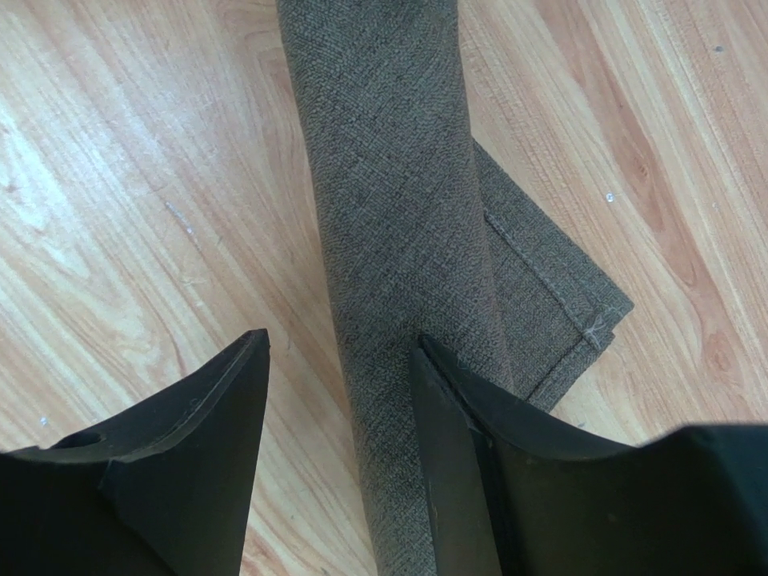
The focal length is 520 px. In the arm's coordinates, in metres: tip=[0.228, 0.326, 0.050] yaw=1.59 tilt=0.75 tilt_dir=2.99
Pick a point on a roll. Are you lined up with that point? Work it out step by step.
Roll: pixel (400, 180)
Where the gripper would land if it went straight down: (338, 345)
Offset right in the picture ~ 0.017 m
Offset up in the picture ~ 0.046 m
Picture right, in the arm's axes = (cos(yaw), sin(yaw)) = (cos(1.59), sin(1.59)) = (-0.019, 1.000)
Picture up, in the arm's axes = (-sin(yaw), cos(yaw)) = (-1.000, -0.019)
Move = offset right * picture right + offset up * picture up = 0.017 * (-0.019, 1.000) + 0.046 * (-1.000, -0.019) = (-0.046, 0.016) m
Goal = tip + move = (0.228, 0.326) + (-0.046, 0.016) = (0.182, 0.342) m
Length of the move = sqrt((-0.046)**2 + 0.016**2) = 0.049 m
Lined up (within 0.02 m)? 0.049 >= 0.02, so no
